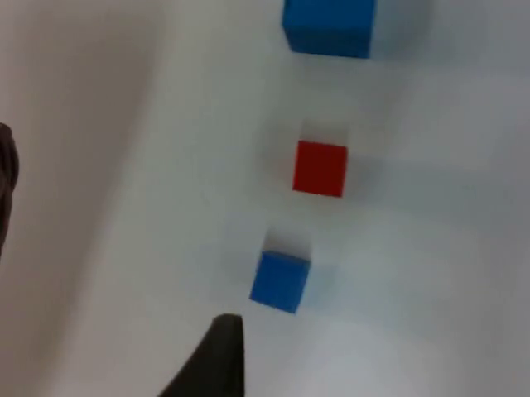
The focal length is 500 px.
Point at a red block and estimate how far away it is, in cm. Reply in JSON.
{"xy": [320, 161], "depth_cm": 30.9}
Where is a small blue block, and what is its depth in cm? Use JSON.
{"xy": [282, 273], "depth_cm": 31.2}
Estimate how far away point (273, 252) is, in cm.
34.3
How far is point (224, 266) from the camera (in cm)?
35.0
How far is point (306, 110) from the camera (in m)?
0.339
